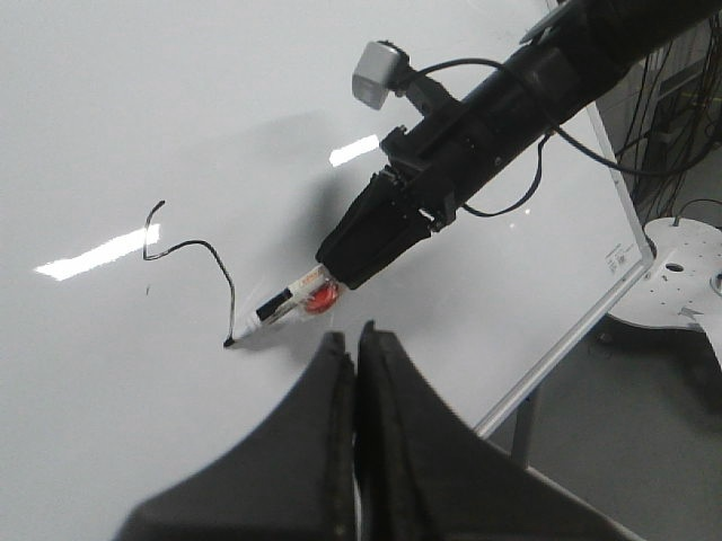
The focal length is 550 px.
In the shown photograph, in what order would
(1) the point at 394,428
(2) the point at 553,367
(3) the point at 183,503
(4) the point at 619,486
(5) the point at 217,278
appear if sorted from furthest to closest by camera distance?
(4) the point at 619,486
(2) the point at 553,367
(5) the point at 217,278
(1) the point at 394,428
(3) the point at 183,503

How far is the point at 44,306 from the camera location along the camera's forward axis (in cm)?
33.5

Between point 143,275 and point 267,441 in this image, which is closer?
point 267,441

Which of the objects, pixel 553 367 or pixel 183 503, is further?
pixel 553 367

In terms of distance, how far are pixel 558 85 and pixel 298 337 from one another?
0.255 meters

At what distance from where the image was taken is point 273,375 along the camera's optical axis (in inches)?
16.19

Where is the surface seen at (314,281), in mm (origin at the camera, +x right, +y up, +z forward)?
(-33, -24, 378)

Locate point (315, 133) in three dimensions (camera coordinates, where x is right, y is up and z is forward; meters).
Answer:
(-0.039, 0.094, 0.464)

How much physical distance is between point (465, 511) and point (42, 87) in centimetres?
37.9

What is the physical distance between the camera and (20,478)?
317mm

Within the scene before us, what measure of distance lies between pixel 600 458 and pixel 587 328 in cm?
98.9

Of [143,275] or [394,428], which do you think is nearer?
[394,428]

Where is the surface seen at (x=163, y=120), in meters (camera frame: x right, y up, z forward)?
(-0.140, 0.089, 0.393)

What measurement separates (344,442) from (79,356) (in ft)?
1.040

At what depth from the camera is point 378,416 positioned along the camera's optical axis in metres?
0.090

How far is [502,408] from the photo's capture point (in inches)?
21.69

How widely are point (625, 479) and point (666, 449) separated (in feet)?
0.589

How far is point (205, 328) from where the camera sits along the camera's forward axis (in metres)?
0.391

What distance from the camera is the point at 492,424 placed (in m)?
0.534

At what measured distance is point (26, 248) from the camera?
1.091 ft

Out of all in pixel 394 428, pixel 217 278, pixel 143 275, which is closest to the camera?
pixel 394 428

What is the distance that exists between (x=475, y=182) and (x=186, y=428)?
252mm

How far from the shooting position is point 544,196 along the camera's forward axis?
63.4 centimetres
